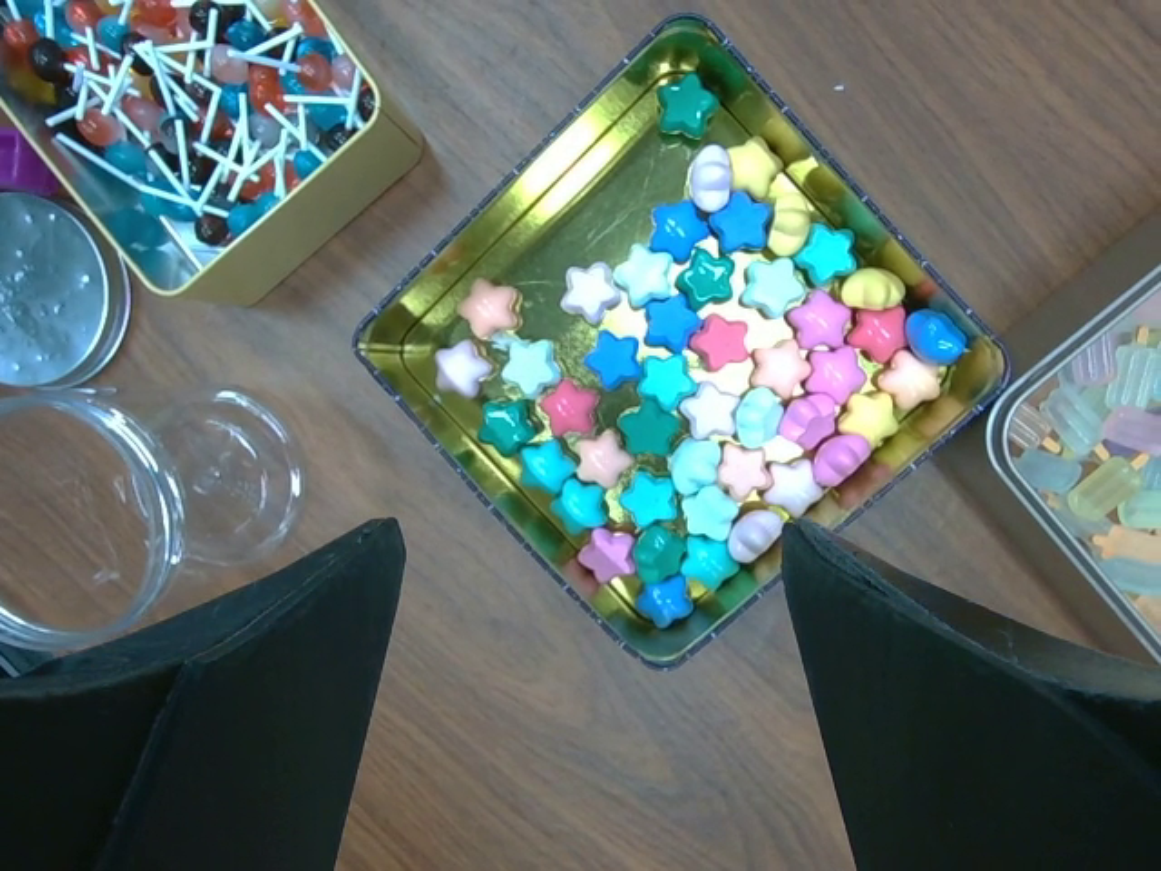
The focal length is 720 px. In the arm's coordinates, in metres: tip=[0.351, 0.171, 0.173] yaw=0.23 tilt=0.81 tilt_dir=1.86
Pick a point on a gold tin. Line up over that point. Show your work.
Gold tin: at (574, 204)
Going straight down, the gripper lands at: (613, 466)
Error right in the picture ≈ -0.016 m
Error up in the picture ≈ 0.106 m
Picture right, in the arm's axes = (cos(yaw), sin(yaw)) = (cos(0.23), sin(0.23)) = (0.974, 0.228)
Picture up, in the arm's axes = (-sin(yaw), cos(yaw)) = (-0.228, 0.974)
Move = error right × picture right + error up × picture up = -0.016 × (0.974, 0.228) + 0.106 × (-0.228, 0.974) = (-0.040, 0.100) m
New position = tip + move = (0.351, 0.171) + (-0.040, 0.100) = (0.311, 0.271) m
Length of the move = √((-0.040)² + 0.100²) = 0.108 m
Lined up already (within 0.02 m)? 0.108 ≥ 0.02, so no
